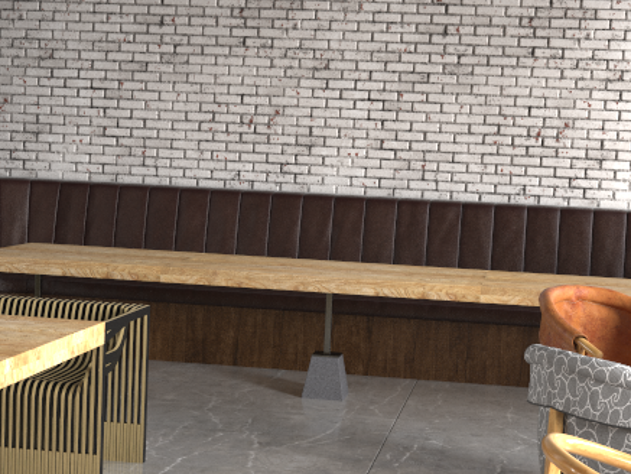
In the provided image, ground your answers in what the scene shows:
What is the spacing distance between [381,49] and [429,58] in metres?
0.35

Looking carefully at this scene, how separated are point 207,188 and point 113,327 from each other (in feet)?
12.4

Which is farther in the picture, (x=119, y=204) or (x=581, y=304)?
(x=119, y=204)

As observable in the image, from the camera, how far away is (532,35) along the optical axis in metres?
8.95

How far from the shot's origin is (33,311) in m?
5.78

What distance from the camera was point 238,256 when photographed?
8071 millimetres

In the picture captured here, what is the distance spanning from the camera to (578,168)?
8.96 meters

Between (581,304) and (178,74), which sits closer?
(581,304)

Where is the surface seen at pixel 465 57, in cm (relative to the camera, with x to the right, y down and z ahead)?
(106, -126, 904)

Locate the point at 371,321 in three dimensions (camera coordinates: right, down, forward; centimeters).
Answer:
(37, 55, 827)

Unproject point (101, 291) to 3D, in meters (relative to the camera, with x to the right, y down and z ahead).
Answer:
(-1.42, 0.36, 8.54)

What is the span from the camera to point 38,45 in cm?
957

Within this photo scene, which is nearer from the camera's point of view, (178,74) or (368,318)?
(368,318)

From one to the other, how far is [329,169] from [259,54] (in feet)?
3.20

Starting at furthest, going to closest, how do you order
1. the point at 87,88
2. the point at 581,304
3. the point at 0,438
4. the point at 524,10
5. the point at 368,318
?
the point at 87,88
the point at 524,10
the point at 368,318
the point at 581,304
the point at 0,438

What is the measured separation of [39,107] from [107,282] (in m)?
1.76

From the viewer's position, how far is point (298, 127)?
928 centimetres

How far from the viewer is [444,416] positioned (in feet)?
23.3

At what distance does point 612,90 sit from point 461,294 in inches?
106

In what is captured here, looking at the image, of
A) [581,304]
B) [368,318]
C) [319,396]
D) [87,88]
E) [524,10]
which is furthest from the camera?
[87,88]

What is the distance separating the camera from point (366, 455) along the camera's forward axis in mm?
6135

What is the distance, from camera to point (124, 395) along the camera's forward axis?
19.1 ft

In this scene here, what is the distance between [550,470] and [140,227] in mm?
6634
